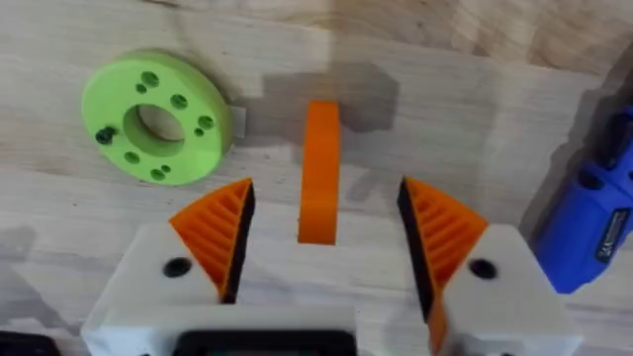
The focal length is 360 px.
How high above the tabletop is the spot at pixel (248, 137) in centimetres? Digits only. 0.0
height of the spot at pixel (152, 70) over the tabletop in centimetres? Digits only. 2.0
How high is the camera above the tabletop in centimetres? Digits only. 21.6
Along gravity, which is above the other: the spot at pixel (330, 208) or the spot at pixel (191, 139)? spot at pixel (330, 208)
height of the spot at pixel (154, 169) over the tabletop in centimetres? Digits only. 1.7
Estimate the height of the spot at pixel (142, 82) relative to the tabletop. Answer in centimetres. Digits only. 2.0
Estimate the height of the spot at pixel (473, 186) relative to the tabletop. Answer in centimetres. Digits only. 0.0
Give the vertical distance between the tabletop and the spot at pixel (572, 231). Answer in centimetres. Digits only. 3.5
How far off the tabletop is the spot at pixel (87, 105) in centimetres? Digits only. 1.9
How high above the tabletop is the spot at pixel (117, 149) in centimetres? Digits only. 2.0
